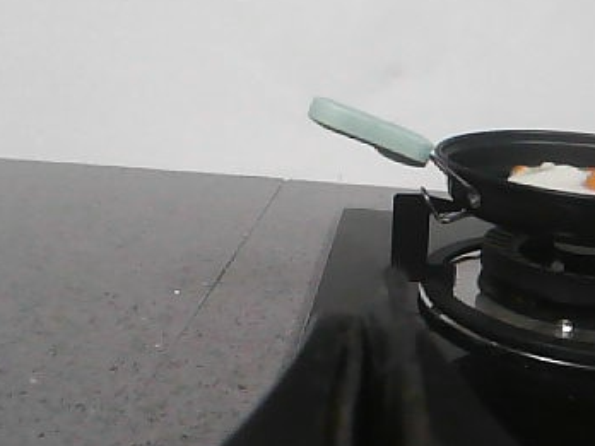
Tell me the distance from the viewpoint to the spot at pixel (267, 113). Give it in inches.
29.5 in

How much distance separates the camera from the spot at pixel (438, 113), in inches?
28.7 in

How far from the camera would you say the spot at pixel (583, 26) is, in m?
0.689 m

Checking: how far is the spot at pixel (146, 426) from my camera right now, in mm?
347 mm

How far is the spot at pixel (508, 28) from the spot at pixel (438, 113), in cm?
9.5 cm

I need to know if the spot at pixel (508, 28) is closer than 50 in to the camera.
Yes

